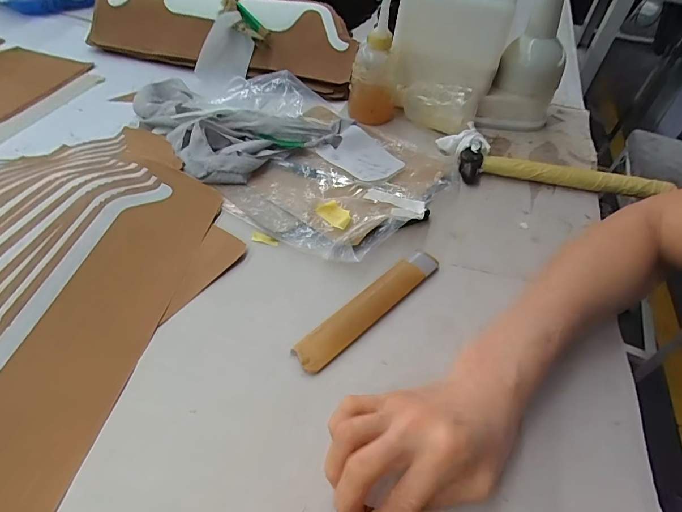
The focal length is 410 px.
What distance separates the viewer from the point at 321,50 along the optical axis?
64.3 centimetres

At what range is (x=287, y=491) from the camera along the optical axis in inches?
10.33

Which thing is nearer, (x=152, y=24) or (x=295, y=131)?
(x=295, y=131)

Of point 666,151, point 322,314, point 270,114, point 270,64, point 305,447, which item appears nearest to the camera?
point 305,447

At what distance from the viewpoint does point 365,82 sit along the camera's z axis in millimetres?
550

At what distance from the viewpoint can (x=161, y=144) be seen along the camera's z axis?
504 millimetres

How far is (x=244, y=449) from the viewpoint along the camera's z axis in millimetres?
282

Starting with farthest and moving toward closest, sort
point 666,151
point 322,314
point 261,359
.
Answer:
point 666,151 → point 322,314 → point 261,359

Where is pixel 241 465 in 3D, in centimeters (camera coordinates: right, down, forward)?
(-6.7, 14.1, 27.5)

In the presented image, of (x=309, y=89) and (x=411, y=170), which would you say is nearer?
(x=411, y=170)

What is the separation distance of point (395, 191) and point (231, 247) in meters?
0.190

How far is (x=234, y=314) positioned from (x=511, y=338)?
0.744 feet

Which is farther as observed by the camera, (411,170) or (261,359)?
(411,170)

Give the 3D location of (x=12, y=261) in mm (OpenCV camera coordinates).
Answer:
(-279, 5, 346)

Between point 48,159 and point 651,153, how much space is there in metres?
1.259

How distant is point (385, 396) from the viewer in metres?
0.275

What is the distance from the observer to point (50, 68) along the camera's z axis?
2.141 feet

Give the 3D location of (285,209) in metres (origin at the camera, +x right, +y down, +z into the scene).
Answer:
(-0.060, -0.050, 0.438)

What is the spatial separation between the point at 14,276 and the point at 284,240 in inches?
9.03

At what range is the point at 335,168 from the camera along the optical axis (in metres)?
0.490

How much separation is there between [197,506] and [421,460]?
0.473 ft

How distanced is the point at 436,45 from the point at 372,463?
700 mm

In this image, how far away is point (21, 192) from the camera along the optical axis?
0.412 meters
